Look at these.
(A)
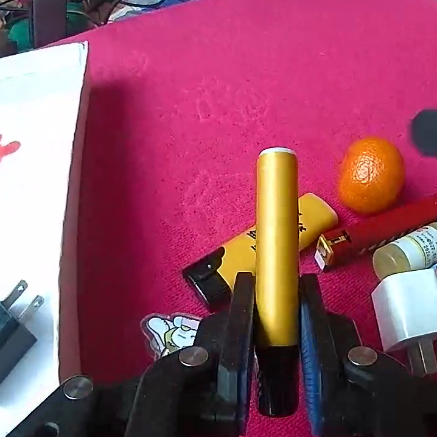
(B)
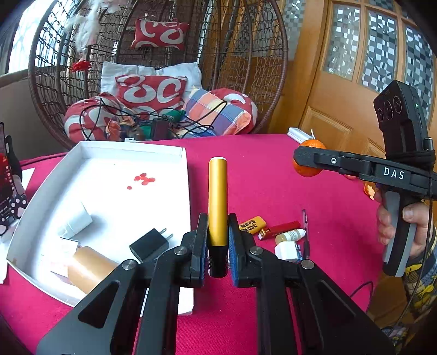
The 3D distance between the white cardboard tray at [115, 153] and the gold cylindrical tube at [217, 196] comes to 0.311m.
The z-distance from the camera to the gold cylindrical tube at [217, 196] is 0.102m.
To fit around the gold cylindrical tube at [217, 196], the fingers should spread 0.012m.
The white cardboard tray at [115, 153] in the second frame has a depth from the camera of 0.313m.
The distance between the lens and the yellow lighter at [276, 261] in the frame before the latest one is 0.100m.
